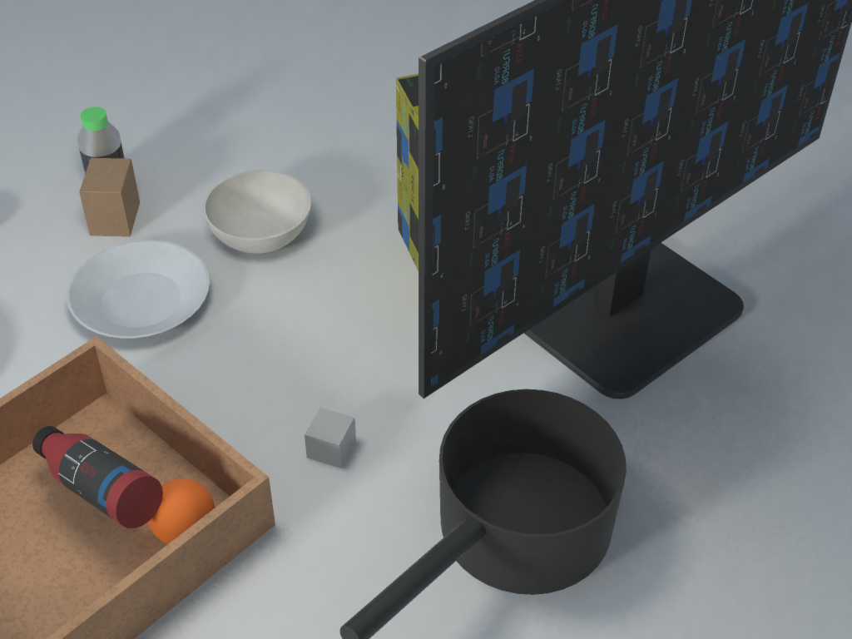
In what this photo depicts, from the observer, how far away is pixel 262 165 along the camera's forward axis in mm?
1608

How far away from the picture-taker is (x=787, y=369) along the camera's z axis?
4.496 ft

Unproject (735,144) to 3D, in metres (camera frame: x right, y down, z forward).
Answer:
(0.328, -0.186, 1.360)

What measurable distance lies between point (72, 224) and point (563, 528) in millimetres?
707

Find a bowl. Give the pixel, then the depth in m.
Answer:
(257, 210), 1.537 m

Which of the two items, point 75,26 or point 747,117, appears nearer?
point 747,117

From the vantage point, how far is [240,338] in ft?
4.590

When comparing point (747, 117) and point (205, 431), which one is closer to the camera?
point (205, 431)

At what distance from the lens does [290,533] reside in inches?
48.02

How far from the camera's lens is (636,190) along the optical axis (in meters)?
1.270

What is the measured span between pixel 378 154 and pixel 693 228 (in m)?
0.404

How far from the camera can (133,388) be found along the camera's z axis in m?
1.275

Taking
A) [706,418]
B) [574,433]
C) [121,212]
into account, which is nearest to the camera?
[574,433]

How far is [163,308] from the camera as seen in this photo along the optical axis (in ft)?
4.675

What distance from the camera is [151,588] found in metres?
1.120

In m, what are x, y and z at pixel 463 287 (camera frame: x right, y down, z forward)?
(0.033, -0.029, 1.152)

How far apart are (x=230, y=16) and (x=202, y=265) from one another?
55.1 cm

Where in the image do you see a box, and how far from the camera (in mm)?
[110,197], 1470 mm

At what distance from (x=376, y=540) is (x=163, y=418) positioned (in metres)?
0.244
